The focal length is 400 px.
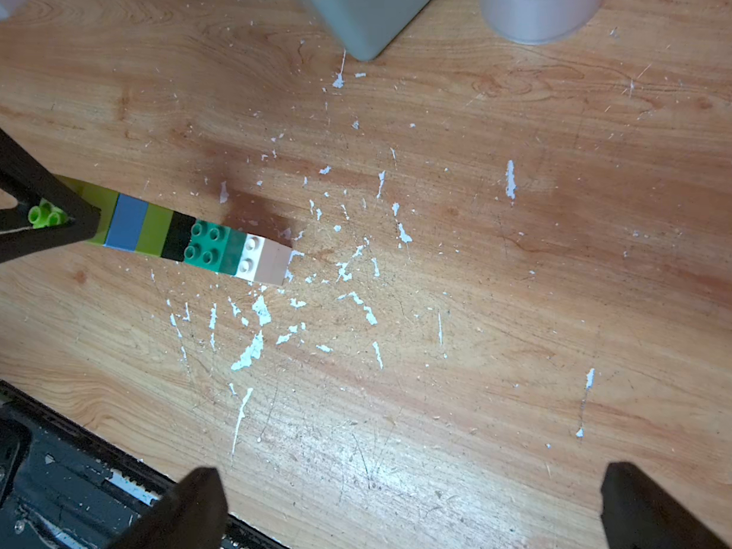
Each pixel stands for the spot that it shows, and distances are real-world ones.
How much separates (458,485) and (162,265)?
31.4cm

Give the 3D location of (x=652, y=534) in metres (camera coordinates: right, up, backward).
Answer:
(0.057, -0.048, -0.075)

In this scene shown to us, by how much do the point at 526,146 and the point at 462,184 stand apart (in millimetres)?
54

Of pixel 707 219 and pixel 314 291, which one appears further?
pixel 314 291

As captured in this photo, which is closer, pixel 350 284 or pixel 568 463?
pixel 568 463

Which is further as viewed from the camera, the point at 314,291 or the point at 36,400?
the point at 36,400

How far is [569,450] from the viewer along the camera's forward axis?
25.1cm

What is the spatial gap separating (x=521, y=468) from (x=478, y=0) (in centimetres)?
33.7

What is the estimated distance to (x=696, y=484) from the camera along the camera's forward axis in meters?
0.223

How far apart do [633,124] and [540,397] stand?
0.626 feet

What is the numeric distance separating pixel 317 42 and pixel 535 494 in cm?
38.4

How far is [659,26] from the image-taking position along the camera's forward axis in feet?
0.854

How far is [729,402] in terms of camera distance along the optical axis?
22.1cm

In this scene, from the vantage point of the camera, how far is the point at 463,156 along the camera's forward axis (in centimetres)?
30.2

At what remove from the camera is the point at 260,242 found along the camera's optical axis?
315 millimetres

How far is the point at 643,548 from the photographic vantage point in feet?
0.258

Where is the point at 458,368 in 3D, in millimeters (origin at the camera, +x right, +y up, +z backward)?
(68, -62, -284)

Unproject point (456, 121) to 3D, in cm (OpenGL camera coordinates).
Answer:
(7.3, 11.4, -30.8)

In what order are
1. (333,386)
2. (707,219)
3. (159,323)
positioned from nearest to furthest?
(707,219) → (333,386) → (159,323)

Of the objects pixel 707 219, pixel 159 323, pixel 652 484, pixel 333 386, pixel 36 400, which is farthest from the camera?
pixel 36 400

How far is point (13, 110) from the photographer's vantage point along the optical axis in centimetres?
51.1

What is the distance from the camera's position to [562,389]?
25.7 centimetres

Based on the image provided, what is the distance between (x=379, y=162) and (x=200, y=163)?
0.592ft
